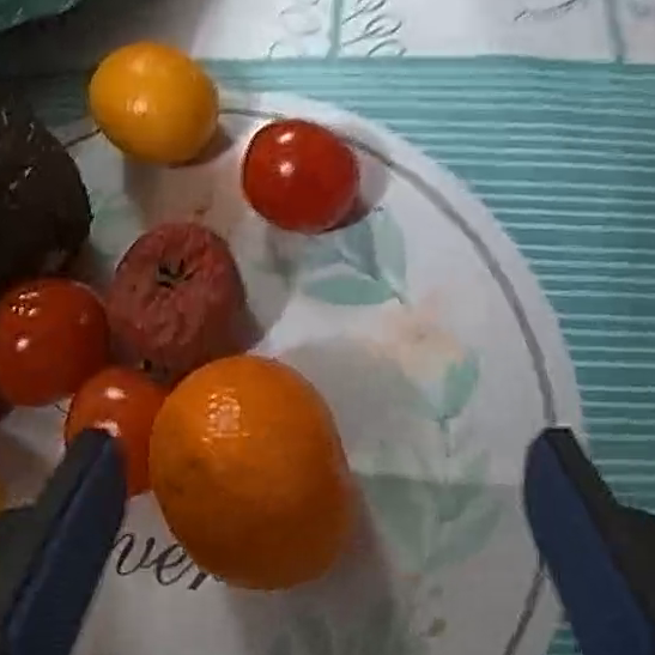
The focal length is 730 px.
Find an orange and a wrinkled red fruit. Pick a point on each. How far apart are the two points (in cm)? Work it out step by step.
Orange: pixel (252, 479), depth ≈ 12.3 cm
Wrinkled red fruit: pixel (173, 295), depth ≈ 15.3 cm
Gap in the image plane ≈ 3.6 cm
Depth gap = 15.3 − 12.3 = 3.0 cm
Total distance = √(gap in the image plane² + depth gap²) = √(3.6² + 3.0²) = 4.7 cm
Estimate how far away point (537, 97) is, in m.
0.183
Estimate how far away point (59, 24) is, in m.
0.226
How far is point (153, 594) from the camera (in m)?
0.153
